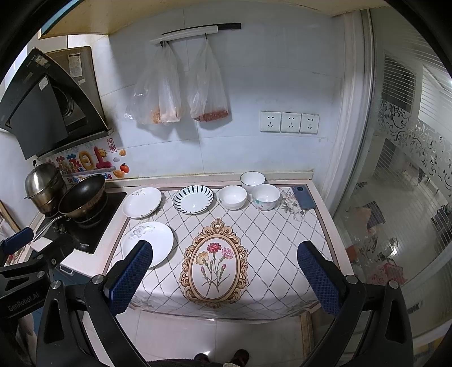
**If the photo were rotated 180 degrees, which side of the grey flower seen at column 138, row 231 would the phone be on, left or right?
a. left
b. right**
a

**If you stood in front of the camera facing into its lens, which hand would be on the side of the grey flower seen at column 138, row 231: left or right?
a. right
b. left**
a

